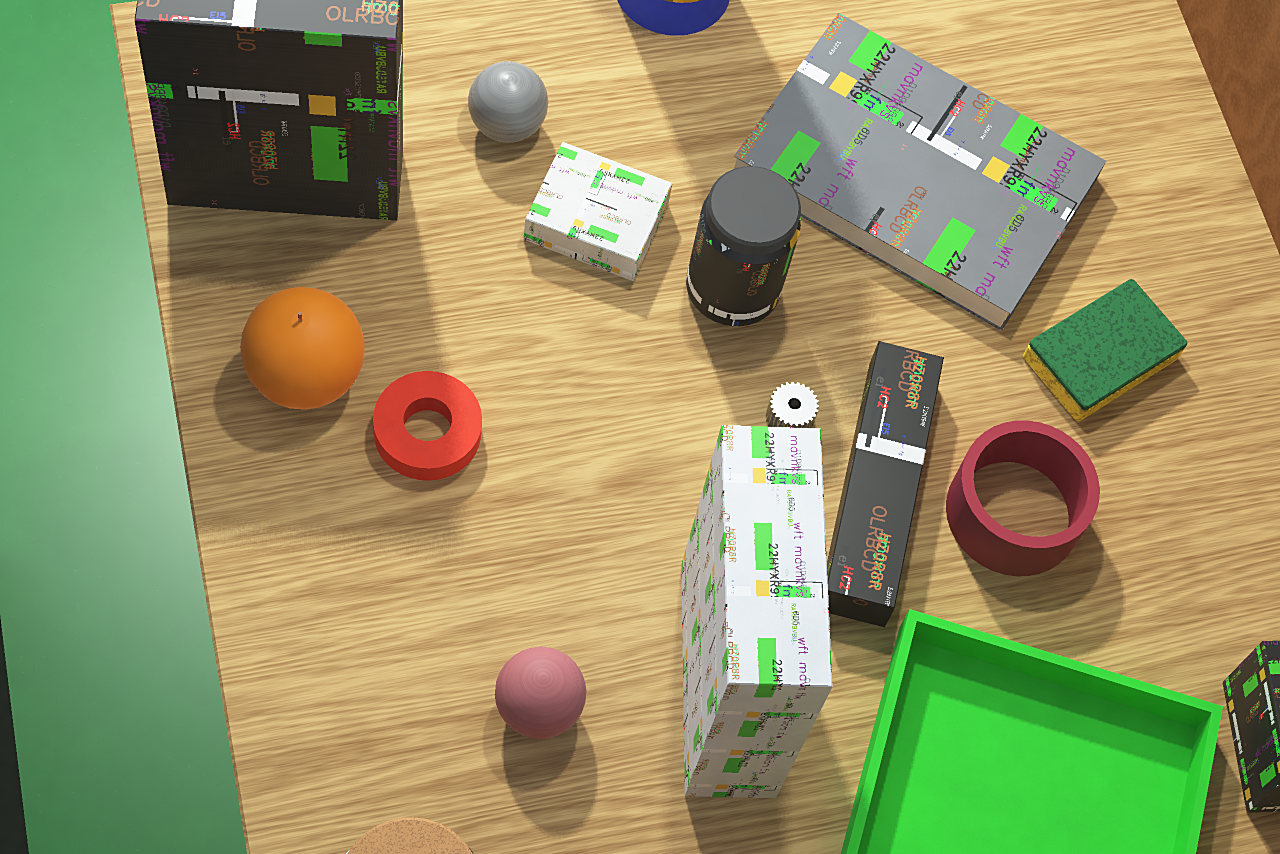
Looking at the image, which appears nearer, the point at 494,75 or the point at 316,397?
the point at 316,397

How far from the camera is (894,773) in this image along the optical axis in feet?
4.631

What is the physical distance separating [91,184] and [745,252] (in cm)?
136.5

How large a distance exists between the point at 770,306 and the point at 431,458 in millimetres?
259

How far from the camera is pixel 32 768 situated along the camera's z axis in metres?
2.300

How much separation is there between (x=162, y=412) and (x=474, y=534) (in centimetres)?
111.8

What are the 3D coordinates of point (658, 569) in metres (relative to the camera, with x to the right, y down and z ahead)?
(0.012, 0.093, 1.461)

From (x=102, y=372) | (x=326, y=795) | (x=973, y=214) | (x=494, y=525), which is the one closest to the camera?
(x=326, y=795)

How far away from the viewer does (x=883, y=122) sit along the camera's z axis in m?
1.603

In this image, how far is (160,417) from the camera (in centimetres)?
248.8

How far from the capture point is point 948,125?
5.272 ft

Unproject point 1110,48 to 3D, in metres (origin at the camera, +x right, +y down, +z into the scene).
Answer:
(0.354, -0.285, 1.683)

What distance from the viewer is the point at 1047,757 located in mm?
1426

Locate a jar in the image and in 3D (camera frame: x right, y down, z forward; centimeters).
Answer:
[743, 246], at (6.7, -11.7, 145.1)

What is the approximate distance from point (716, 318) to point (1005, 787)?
0.372 meters

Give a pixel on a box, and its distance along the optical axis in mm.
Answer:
(755,612), 1229 mm

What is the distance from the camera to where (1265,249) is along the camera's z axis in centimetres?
161.6

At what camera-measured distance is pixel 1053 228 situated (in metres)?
1.577

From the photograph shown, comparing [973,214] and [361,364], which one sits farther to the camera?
[973,214]
